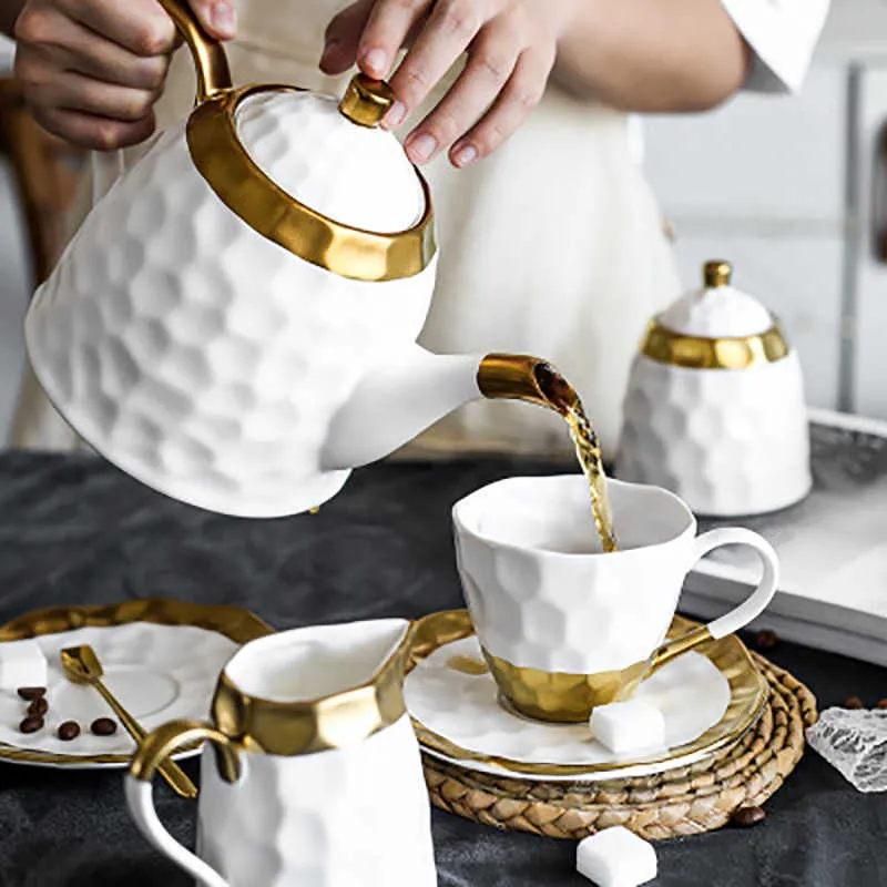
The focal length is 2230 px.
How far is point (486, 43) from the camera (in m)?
0.986
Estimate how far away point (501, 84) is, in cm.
99.2
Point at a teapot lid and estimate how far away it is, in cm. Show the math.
Position in the image: (335, 154)
Endpoints: (244, 99), (421, 210)
Apparent span = sqrt((421 - 244)^2 + (210 - 99)^2) = 209 px
Real span: about 8.0 cm
Distance from the camera = focal length * real span / apparent span = 2230 * 8.0 / 209 = 85.4 cm
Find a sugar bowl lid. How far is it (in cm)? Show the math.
Position in the image: (715, 327)
Endpoints: (646, 330), (778, 325)
Apparent span = sqrt((778 - 646)^2 + (330 - 325)^2) = 132 px
Real span: about 6.7 cm
Distance from the camera = focal length * real span / apparent span = 2230 * 6.7 / 132 = 113.2 cm
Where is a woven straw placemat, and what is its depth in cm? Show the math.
Position in the image: (645, 793)
Endpoints: (439, 806), (802, 750)
Apparent span = sqrt((802 - 439)^2 + (806 - 750)^2) = 367 px
Real span: about 14.3 cm
Distance from the camera = focal length * real span / apparent span = 2230 * 14.3 / 367 = 86.9 cm
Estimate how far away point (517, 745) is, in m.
0.892
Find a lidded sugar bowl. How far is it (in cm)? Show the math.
Position in the image: (716, 406)
Endpoints: (705, 264), (732, 515)
Apparent span = sqrt((732 - 705)^2 + (515 - 264)^2) = 252 px
Real span: about 12.9 cm
Distance from the camera = focal length * real span / apparent span = 2230 * 12.9 / 252 = 114.2 cm
